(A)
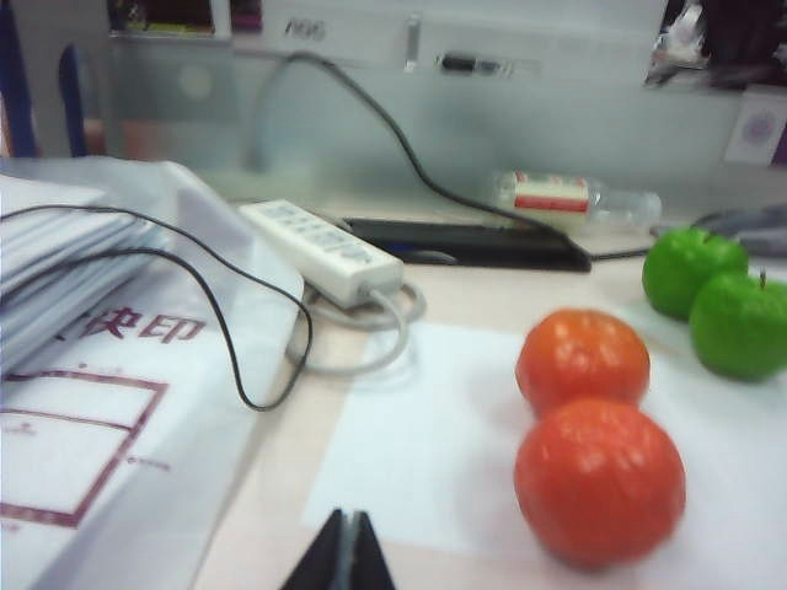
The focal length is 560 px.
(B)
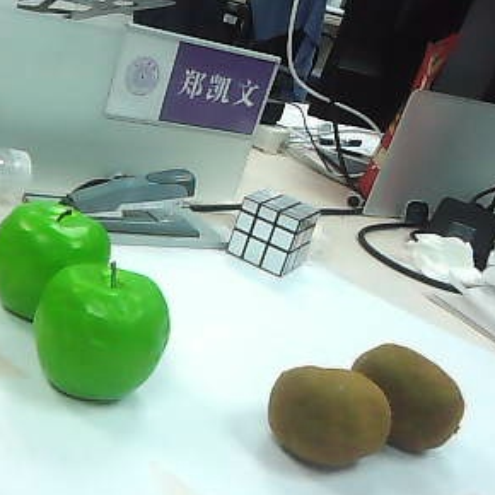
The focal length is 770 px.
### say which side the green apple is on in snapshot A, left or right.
right

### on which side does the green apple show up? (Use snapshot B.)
left

